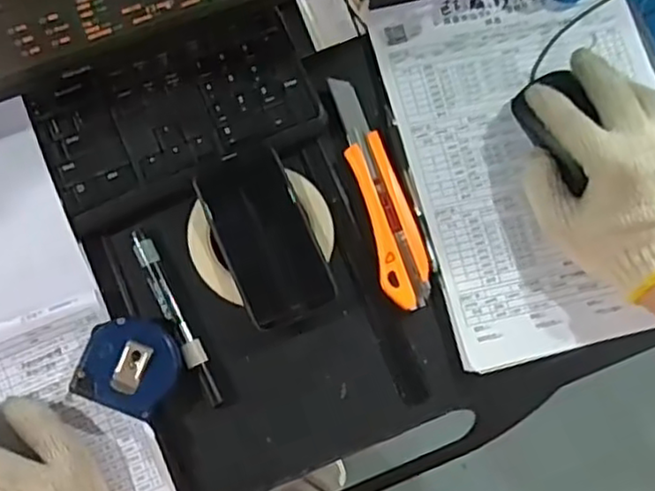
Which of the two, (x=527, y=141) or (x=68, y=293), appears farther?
(x=527, y=141)

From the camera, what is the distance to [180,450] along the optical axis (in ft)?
1.609

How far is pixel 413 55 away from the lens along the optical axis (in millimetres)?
562

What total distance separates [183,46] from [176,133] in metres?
0.072

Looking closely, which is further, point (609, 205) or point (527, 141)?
point (527, 141)

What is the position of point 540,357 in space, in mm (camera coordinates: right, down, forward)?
(155, 82, 520)

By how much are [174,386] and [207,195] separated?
0.468 ft

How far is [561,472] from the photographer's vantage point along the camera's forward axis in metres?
1.418

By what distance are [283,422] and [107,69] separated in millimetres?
301

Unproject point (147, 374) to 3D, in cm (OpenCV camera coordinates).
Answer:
(-12.5, 9.0, 47.0)

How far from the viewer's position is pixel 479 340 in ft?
1.692

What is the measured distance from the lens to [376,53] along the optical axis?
559mm

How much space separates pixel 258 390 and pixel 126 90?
249 mm

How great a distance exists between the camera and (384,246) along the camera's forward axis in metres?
0.521

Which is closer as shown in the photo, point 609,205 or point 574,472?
point 609,205

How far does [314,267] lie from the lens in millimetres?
502

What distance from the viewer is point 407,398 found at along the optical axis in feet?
1.675

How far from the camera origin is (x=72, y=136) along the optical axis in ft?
1.654

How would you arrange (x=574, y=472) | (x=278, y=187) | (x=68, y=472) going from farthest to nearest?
(x=574, y=472) > (x=278, y=187) > (x=68, y=472)

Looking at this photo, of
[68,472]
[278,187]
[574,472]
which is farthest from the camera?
[574,472]

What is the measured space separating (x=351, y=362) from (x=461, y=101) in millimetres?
224

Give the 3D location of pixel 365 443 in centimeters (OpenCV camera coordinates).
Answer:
(2.7, 14.5, 50.9)

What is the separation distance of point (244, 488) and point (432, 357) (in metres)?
0.168
